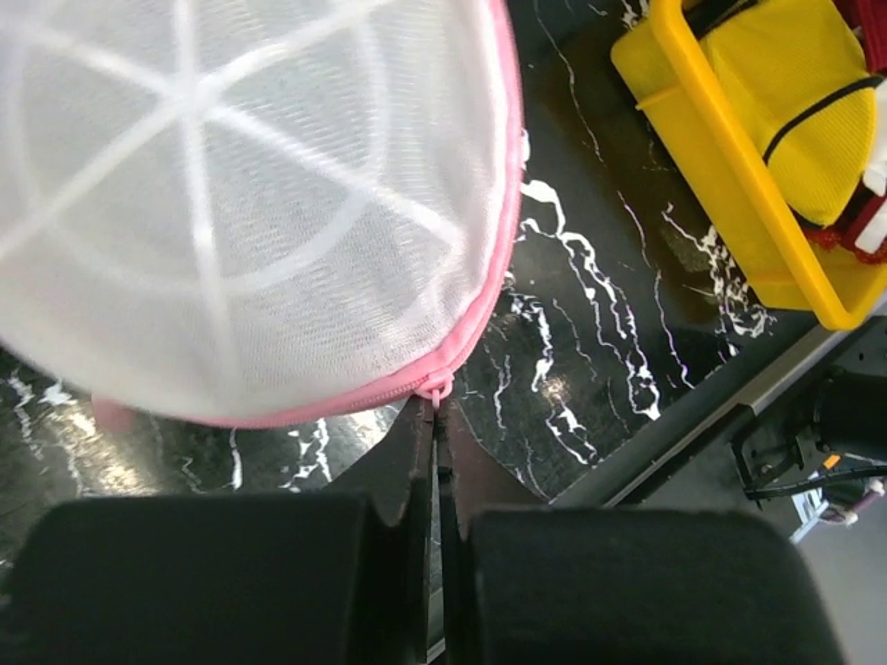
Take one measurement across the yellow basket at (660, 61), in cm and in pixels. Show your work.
True size: about 23.5 cm
Opposite edges: (630, 32), (856, 325)
Size in the image = sqrt((856 - 630)^2 + (325 - 32)^2) = 370 px
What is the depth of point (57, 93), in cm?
12.8
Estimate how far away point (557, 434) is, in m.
0.335
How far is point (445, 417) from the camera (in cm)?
12.3
